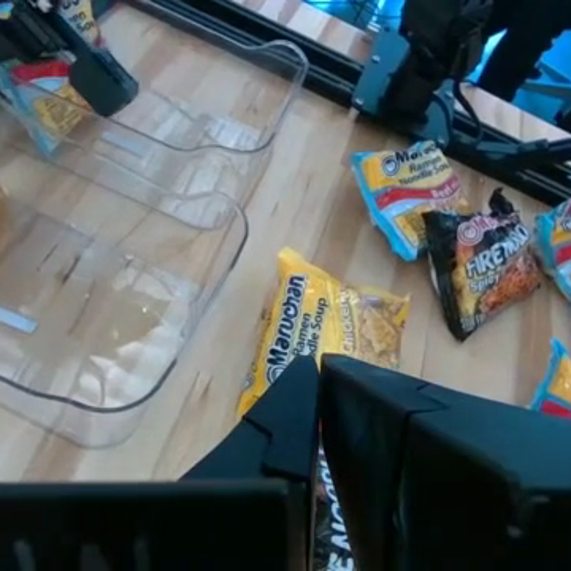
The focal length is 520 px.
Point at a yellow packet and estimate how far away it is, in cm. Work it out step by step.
Pixel: (330, 318)
Endpoints: (263, 331), (396, 367)
Apparent size = √((396 - 263)² + (367 - 331)²) = 138 px
Real size ≈ 10.6 cm
Depth = focal length × real size / apparent size = 520 × 10.6 / 138 = 39.9 cm
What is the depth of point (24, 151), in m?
0.451
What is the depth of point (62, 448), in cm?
33.3
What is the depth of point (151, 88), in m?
0.546
